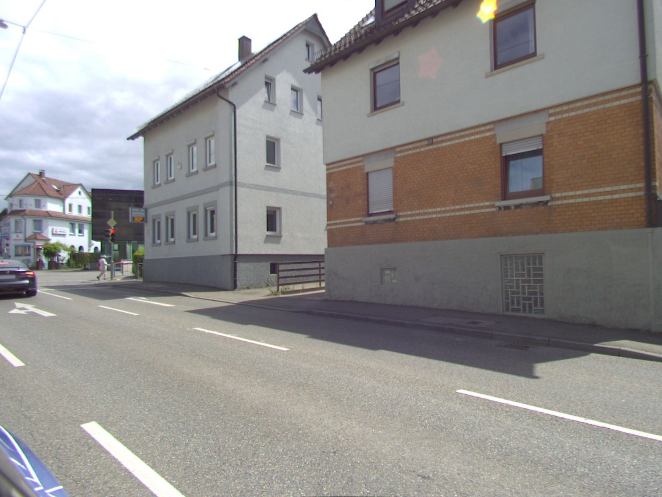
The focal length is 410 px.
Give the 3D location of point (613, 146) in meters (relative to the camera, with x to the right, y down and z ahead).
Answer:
(5.48, -1.91, 7.76)

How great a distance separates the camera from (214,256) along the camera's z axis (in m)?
18.1

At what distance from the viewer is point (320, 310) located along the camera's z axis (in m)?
10.7

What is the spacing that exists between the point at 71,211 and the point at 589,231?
2823 inches

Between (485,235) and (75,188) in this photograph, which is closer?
(485,235)

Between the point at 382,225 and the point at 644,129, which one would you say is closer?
the point at 644,129

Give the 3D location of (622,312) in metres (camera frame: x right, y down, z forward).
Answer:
(5.52, 1.17, 7.60)

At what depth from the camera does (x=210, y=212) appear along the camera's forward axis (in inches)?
754

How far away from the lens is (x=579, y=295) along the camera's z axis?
809 cm

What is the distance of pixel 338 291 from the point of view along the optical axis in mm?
12852

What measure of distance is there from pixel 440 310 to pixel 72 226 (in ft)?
226

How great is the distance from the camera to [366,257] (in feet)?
39.6

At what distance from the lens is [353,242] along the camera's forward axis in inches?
494

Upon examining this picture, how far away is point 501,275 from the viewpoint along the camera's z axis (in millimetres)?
9235

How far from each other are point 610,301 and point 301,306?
7573 mm

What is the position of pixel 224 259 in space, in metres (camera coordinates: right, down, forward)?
(-4.46, 0.44, 17.56)

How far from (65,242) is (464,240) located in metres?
67.8

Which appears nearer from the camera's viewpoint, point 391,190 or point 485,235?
point 485,235

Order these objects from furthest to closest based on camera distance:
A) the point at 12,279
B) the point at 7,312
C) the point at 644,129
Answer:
the point at 12,279, the point at 7,312, the point at 644,129

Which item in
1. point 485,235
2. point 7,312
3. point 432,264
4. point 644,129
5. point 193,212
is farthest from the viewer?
point 193,212

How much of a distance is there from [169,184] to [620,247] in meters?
19.8

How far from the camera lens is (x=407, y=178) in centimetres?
1117

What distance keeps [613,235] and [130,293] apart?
17224mm
